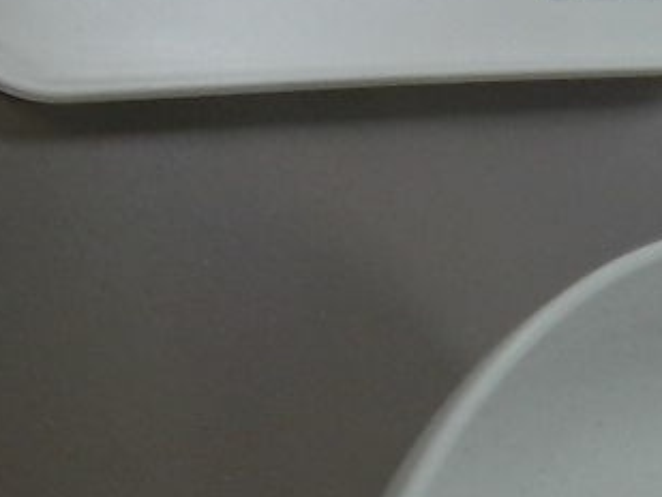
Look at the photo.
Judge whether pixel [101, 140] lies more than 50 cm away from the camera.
no
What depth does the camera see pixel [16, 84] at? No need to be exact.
Close to 22 cm.
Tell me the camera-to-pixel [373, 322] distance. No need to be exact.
Estimated at 25 cm.
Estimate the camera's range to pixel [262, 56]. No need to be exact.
It's roughly 26 cm from the lens.
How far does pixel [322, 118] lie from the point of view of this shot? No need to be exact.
Looks like 26 cm.
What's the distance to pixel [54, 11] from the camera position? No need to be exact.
It's roughly 24 cm from the lens.
